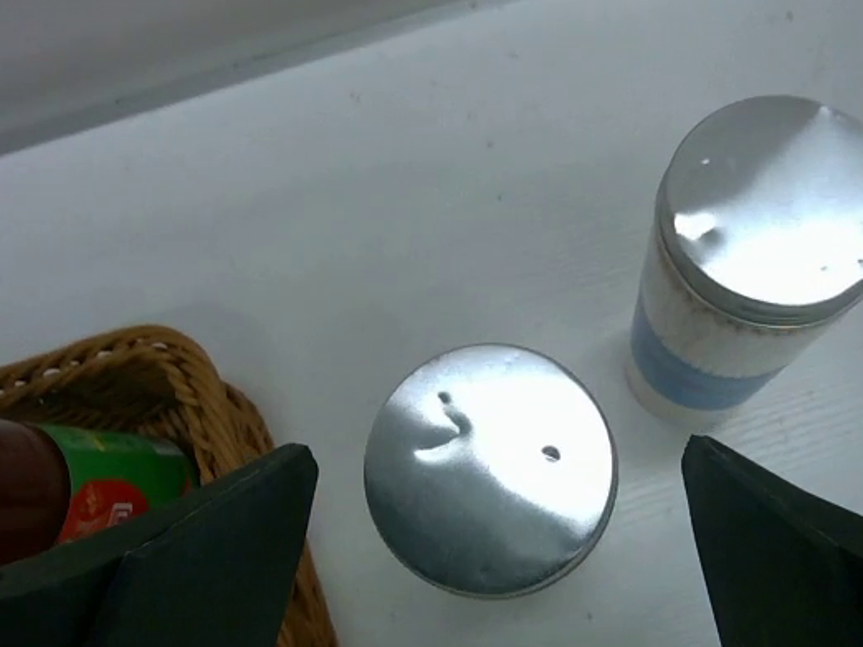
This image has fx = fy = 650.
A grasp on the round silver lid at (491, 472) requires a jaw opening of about 5.8 centimetres.
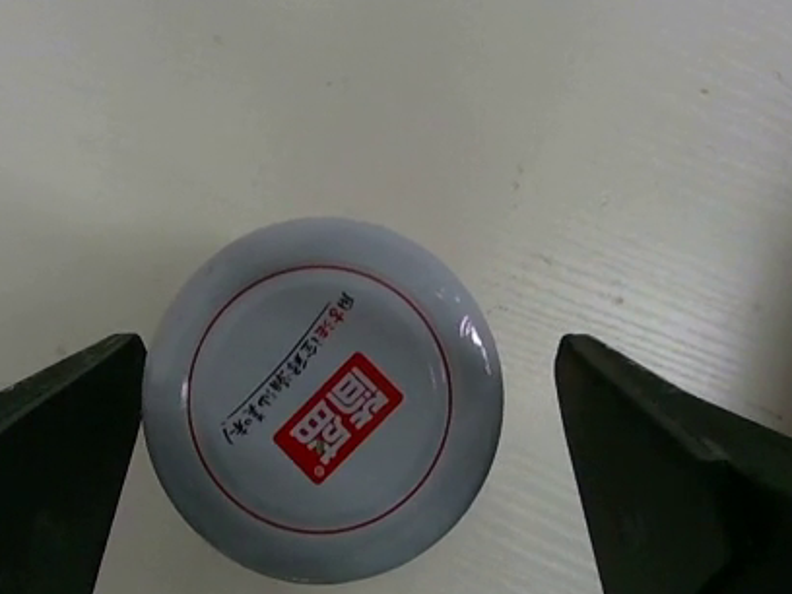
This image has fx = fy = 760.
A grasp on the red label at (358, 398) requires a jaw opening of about 1.1 centimetres.
